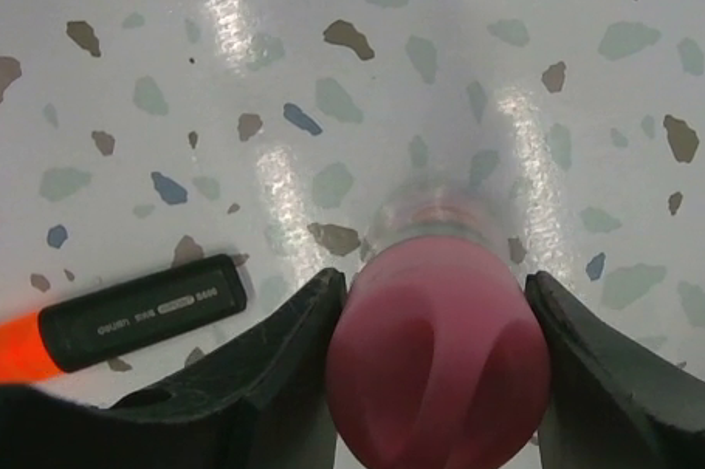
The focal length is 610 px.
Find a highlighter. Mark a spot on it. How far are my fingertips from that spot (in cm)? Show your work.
Where the fingertips would meet: pixel (438, 280), depth ~ 14.9 cm
Highlighter: pixel (85, 330), depth ~ 22.5 cm
Ahead = object depth - fingertip depth = 22.5 - 14.9 = 7.6 cm
Right of the fingertips ~ -13.2 cm
Down from the fingertips ~ 2.8 cm
Distance = sqrt(ahead**2 + right**2 + down**2) = sqrt(7.6**2 + (-13.2)**2 + 2.8**2) = 15.5 cm
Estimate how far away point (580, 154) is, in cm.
22.6
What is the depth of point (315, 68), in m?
0.221
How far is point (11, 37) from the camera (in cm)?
22.0
